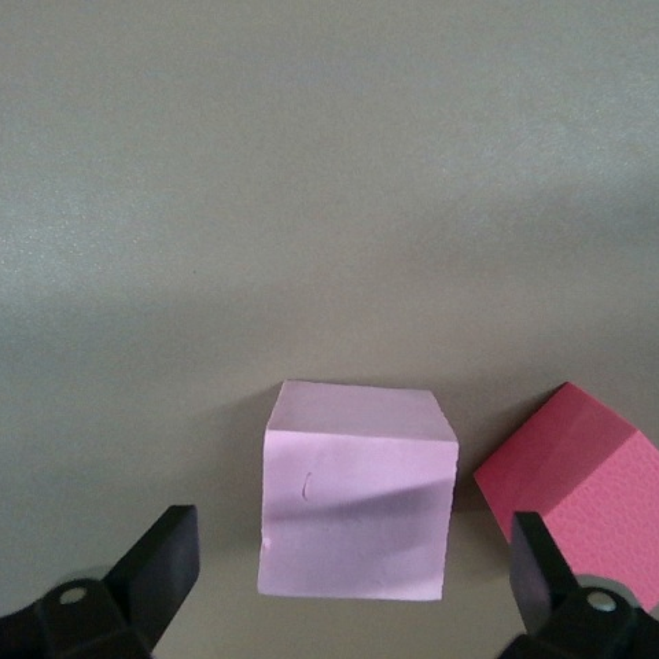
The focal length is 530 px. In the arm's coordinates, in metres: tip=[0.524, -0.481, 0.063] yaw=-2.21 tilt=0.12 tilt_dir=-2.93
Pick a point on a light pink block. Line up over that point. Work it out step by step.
Light pink block: at (359, 459)
Spot straight below the gripper: (354, 525)
Gap right in the image ≈ 0.002 m
Gap up in the image ≈ 0.023 m
Image right, in the arm's axes = (cos(yaw), sin(yaw)) = (cos(-2.21), sin(-2.21)) = (-0.597, -0.803)
Image up, in the arm's axes = (-sin(yaw), cos(yaw)) = (0.803, -0.597)
Move = gap right · image right + gap up · image up = 0.002 · (-0.597, -0.803) + 0.023 · (0.803, -0.597) = (0.017, -0.015) m
Goal = tip + move = (0.524, -0.481) + (0.017, -0.015) = (0.541, -0.496) m
Length of the move = √(0.017² + (-0.015)²) = 0.023 m
Lined up to begin with (within 0.02 m)? 0.023 ≥ 0.02, so no
